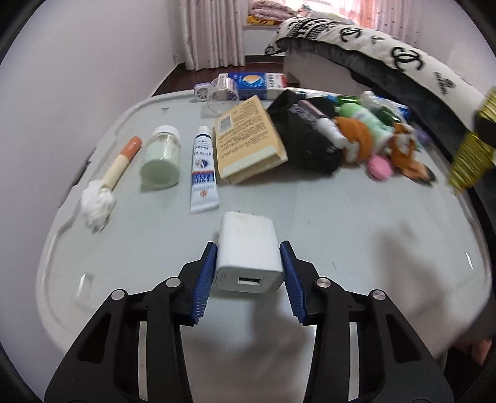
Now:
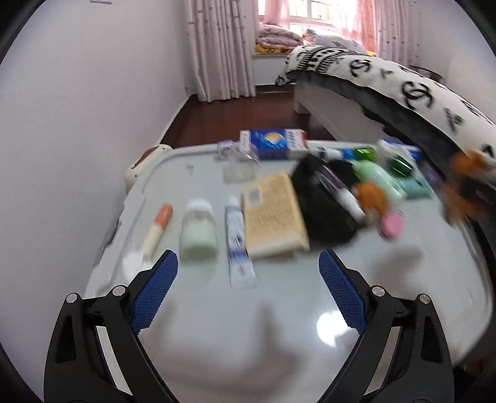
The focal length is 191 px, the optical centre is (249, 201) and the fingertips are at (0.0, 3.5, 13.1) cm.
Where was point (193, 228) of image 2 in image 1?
[155, 147]
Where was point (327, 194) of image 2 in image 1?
[305, 123]
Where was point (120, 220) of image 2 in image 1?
[90, 160]
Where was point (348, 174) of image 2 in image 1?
[329, 110]
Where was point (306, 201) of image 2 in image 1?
[283, 128]
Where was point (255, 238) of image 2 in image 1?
[222, 157]
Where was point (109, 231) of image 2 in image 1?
[77, 172]
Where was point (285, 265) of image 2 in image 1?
[256, 188]
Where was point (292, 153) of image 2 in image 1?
[270, 93]
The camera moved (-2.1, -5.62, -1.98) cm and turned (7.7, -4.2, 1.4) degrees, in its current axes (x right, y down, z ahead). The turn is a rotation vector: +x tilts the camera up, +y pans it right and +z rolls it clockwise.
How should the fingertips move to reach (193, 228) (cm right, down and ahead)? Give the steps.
Same point in image 1: (155, 147)
Lens distortion: too large to triangulate
Estimated depth ≈ 19.9 cm
Right of the camera ≈ -6.0 cm
Down from the camera ≈ 2.9 cm
Offset = (right, down, depth) - fingertips = (-6.0, 2.9, 19.9) - (0.0, 3.5, 13.1) = (-6.0, -0.6, 6.8) cm
Between the fingers? no
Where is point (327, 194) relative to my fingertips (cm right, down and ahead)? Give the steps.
Same point in image 1: (305, 123)
Lens distortion: too large to triangulate
Estimated depth ≈ 21.8 cm
Right of the camera ≈ 9.5 cm
Down from the camera ≈ -0.8 cm
Offset = (right, down, depth) - fingertips = (9.5, -0.8, 21.8) - (0.0, 3.5, 13.1) = (9.5, -4.3, 8.7) cm
Between the fingers? no
